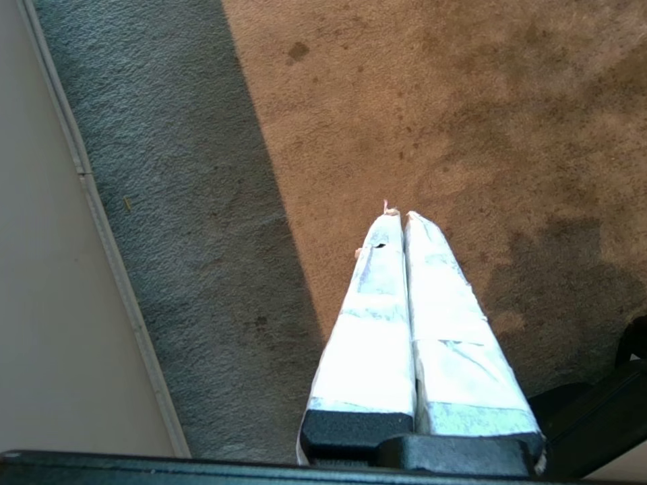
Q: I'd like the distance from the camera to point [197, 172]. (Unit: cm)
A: Its depth is about 54.3 cm.
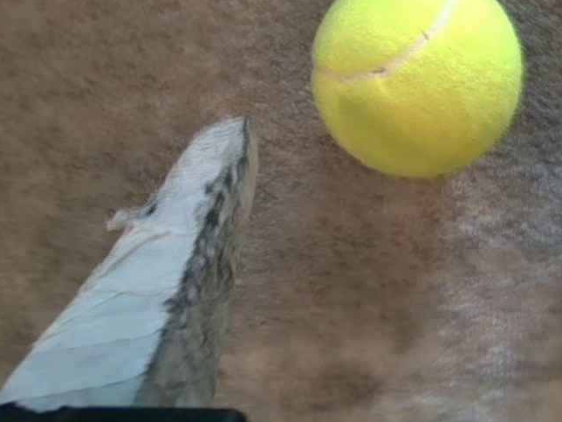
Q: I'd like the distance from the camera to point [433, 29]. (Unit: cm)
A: Its depth is about 15.8 cm.
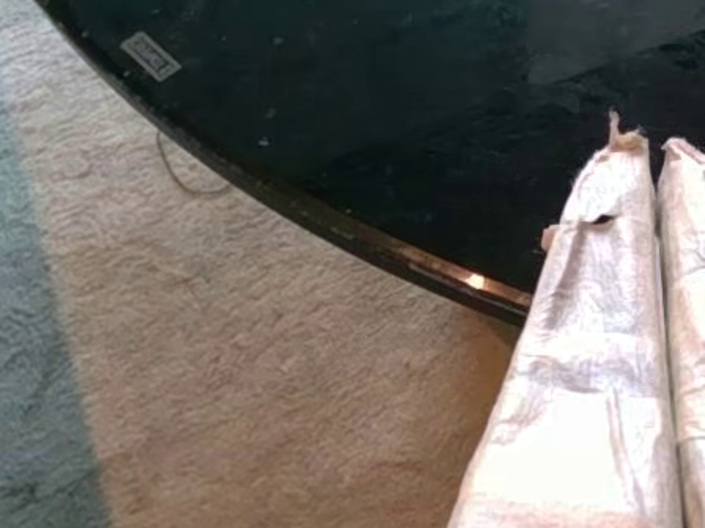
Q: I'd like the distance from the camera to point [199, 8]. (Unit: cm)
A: Its depth is about 38.8 cm.
